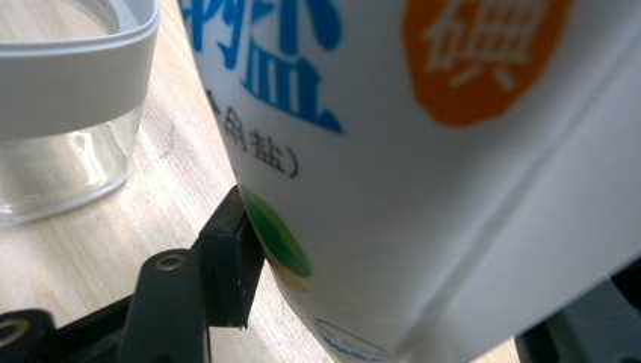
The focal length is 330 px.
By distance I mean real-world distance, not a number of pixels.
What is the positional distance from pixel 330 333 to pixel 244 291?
2.3 centimetres

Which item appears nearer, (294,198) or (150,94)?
(294,198)

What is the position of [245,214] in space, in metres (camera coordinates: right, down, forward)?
(-0.019, 0.008, 0.084)

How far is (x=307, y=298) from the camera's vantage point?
0.246 feet

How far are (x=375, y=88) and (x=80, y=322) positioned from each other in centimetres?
7.3

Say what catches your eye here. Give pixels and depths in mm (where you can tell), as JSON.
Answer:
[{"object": "salt bag", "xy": [422, 152]}, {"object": "container", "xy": [68, 97], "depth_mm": 95}]

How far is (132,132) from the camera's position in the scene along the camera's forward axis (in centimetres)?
18.9

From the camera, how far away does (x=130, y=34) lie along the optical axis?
9.4 centimetres

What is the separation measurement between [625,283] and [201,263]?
87 millimetres

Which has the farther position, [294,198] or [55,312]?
[55,312]

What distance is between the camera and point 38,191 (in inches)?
5.99

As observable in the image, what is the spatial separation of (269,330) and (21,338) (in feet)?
0.444

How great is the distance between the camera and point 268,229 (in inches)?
2.65

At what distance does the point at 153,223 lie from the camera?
0.566ft

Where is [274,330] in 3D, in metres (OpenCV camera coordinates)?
(-0.025, 0.082, 0.179)

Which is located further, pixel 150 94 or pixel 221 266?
pixel 150 94

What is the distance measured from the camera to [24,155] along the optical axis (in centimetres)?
15.6

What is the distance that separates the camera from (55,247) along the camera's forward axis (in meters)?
0.146
